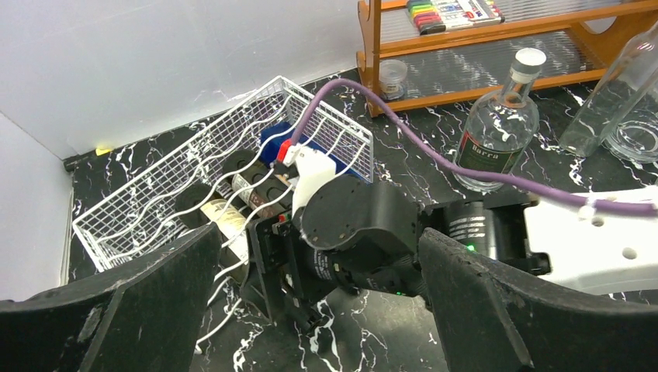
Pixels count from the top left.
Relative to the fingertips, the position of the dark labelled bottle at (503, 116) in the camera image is higher.
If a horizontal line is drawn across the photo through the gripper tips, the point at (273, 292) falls below it.
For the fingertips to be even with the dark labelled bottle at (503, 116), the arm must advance 282 millimeters.
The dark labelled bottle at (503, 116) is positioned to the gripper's right.
